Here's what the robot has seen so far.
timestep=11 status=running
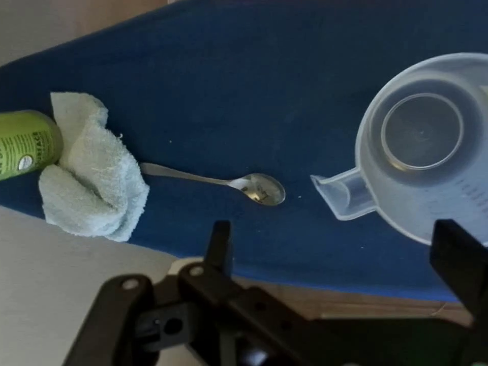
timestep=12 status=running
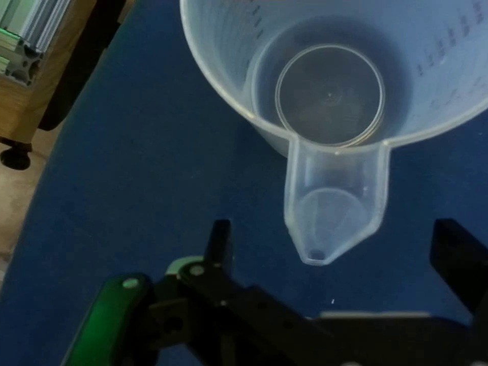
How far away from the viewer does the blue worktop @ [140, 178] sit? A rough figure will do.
25 cm.
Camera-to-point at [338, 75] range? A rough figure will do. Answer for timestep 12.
24 cm.
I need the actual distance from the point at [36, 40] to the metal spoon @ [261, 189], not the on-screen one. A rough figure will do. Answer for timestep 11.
53 cm.
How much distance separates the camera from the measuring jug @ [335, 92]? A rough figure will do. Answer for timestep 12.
24 cm.
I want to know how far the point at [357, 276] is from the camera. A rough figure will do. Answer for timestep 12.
24 cm.
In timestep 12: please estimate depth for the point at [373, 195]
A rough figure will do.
13 cm.
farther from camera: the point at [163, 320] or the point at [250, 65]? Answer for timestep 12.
The point at [250, 65].
